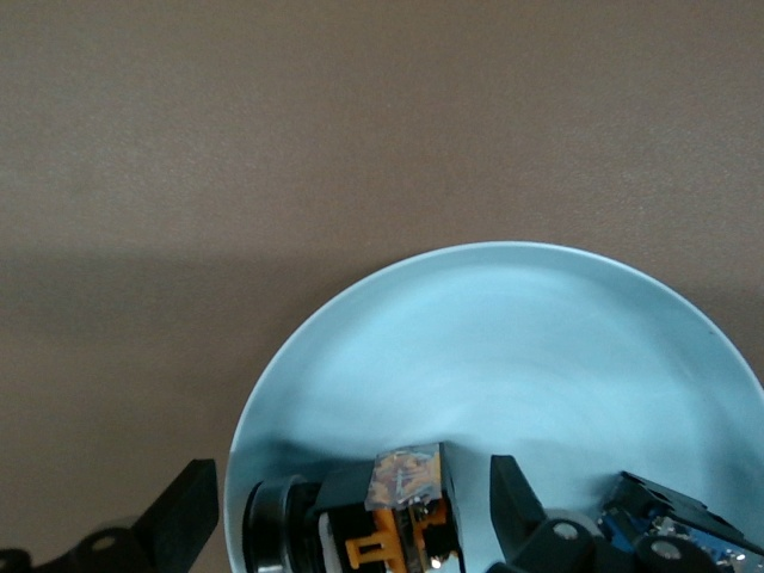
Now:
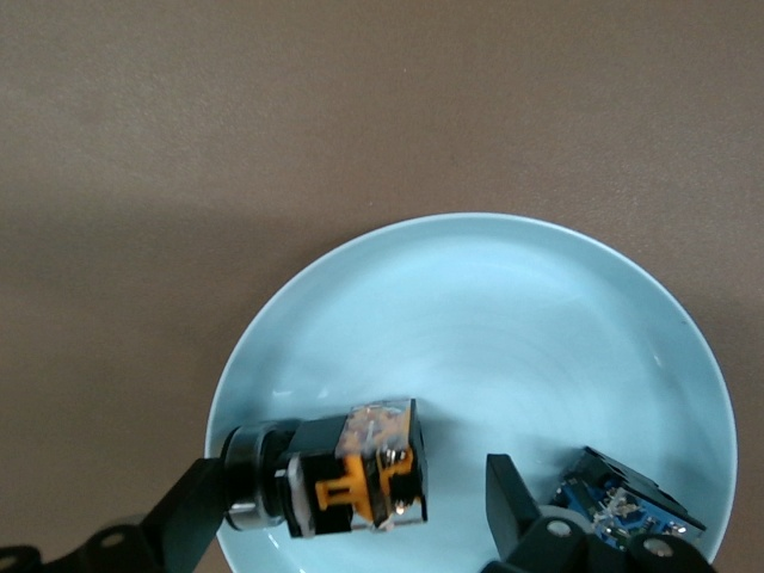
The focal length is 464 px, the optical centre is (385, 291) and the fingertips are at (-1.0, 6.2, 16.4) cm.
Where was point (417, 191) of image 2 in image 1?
[415, 225]
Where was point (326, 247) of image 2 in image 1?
[329, 293]
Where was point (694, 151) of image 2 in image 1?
[696, 151]
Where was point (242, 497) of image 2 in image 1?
[268, 557]
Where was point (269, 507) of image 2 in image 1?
[296, 567]
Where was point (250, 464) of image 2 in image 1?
[275, 522]
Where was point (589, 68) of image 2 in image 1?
[576, 81]
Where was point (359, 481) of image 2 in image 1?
[391, 536]
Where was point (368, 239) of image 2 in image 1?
[371, 280]
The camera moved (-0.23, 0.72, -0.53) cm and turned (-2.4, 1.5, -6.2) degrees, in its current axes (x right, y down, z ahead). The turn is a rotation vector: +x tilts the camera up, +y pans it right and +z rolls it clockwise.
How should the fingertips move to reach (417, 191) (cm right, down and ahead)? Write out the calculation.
In image 1: (415, 225)
Lens distortion: small
Corrected for the turn = (415, 225) rotated by (2.4, -1.5, 6.2) degrees = (411, 208)
Parallax in y = 208 - 191 = 17 px
Pixels from centre = 208 - 291 = -83 px
Depth = (focal length * move down - pixels from centre * move ahead) / parallax = (464 * 0.72 - (-83) * (-0.53)) / 17 = (334.08 - 43.99) / 17 = 290.09 / 17 = 17.1 cm
Right of the camera = (x - centre x) * depth / focal length = (417 - 385) * 17.1 / 464 = 1.2 cm
Down from the camera = (y - centre y) * depth / focal length = (191 - 291) * 17.1 / 464 = -3.7 cm
From the fingertips = (right, down, depth) - fingertips = (1.2, -3.7, 17.1) - (-1.0, 6.2, 16.4) = (2.2, -9.9, 0.7) cm
Between the fingers? no
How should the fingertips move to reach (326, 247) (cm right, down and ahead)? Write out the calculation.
In image 1: (329, 293)
Lens distortion: small
Corrected for the turn = (329, 293) rotated by (2.4, -1.5, 6.2) degrees = (318, 267)
Parallax in y = 267 - 247 = 20 px
Pixels from centre = 267 - 291 = -24 px
Depth = (focal length * move down - pixels from centre * move ahead) / parallax = (464 * 0.72 - (-24) * (-0.53)) / 20 = (334.08 - 12.72) / 20 = 321.36 / 20 = 16.1 cm
Right of the camera = (x - centre x) * depth / focal length = (326 - 385) * 16.1 / 464 = -2.0 cm
Down from the camera = (y - centre y) * depth / focal length = (247 - 291) * 16.1 / 464 = -1.5 cm
From the fingertips = (right, down, depth) - fingertips = (-2.0, -1.5, 16.1) - (-1.0, 6.2, 16.4) = (-1.0, -7.7, -0.3) cm
Between the fingers? no
